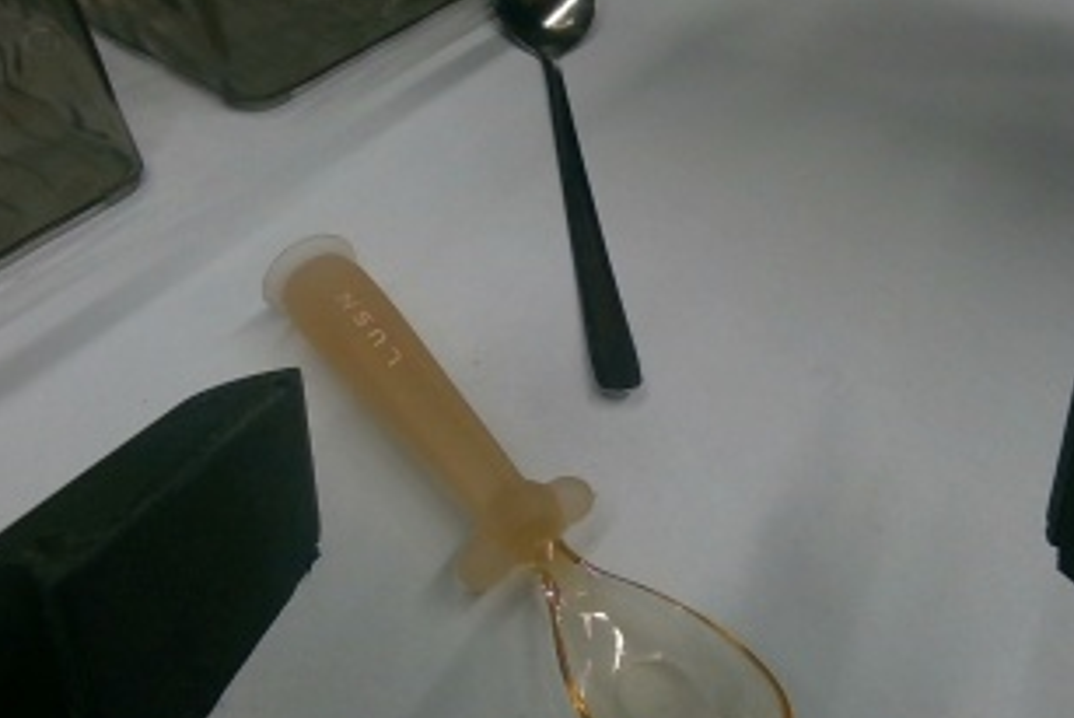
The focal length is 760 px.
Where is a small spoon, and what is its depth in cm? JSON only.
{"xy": [676, 695], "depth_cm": 12.8}
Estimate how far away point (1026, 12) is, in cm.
31.6
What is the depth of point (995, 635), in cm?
14.2
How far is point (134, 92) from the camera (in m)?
0.209
